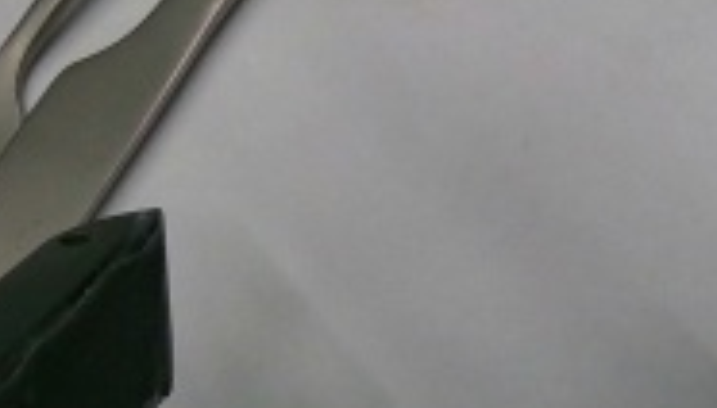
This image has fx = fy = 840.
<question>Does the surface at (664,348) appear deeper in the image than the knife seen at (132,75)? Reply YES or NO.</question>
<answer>NO.</answer>
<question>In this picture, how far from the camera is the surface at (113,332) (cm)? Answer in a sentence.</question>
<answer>I'd estimate 8.0 cm.</answer>
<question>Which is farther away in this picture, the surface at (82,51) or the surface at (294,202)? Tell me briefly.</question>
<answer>Farther: the surface at (82,51)</answer>
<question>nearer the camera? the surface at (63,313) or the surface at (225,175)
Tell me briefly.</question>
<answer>the surface at (63,313)</answer>
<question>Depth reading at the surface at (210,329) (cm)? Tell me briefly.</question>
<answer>Roughly 12.2 cm.</answer>
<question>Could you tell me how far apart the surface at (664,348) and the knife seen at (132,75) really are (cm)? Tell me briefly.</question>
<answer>Roughly 9.5 cm in a straight line.</answer>
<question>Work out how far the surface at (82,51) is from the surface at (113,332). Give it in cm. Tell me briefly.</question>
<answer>Roughly 8.8 cm.</answer>
